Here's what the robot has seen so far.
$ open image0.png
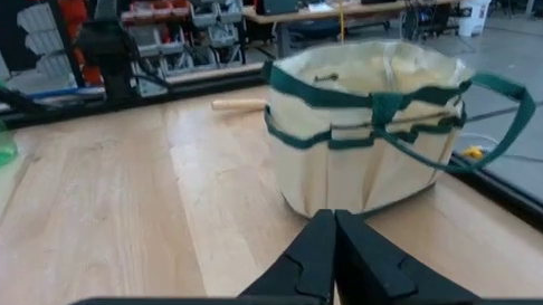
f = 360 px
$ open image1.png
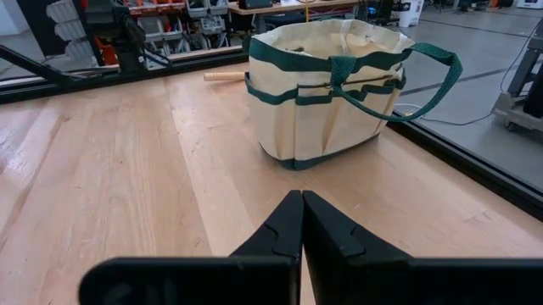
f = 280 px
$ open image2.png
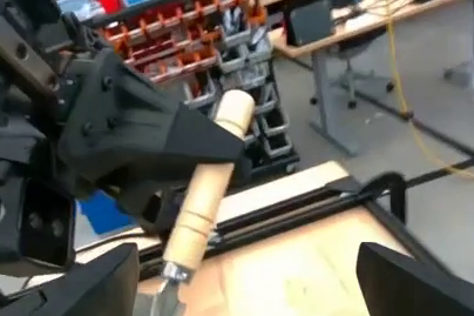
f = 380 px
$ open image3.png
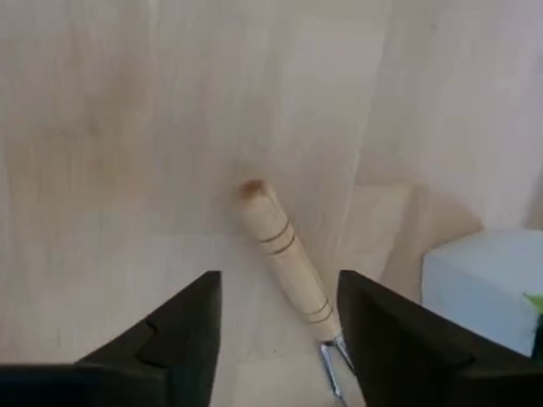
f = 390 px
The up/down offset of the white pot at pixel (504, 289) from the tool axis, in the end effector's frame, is 1.1 inches down.
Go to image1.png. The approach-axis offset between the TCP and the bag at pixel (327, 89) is 7.1 inches.
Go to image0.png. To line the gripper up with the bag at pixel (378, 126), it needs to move 2.1 inches right.
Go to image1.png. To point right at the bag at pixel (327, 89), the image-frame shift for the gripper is up.
